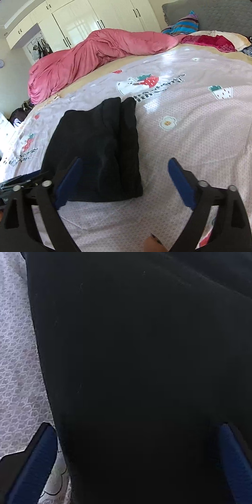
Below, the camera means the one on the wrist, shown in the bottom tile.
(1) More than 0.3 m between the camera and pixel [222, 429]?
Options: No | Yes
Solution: No
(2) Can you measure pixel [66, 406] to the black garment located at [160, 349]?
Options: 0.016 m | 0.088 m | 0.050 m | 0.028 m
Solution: 0.050 m
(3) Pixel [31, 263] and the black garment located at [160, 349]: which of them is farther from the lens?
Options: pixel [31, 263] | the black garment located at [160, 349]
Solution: pixel [31, 263]
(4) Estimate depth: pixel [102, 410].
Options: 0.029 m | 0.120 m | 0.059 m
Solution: 0.120 m
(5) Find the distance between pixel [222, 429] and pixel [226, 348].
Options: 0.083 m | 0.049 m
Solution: 0.049 m
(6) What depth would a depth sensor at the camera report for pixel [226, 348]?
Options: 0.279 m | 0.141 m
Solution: 0.141 m
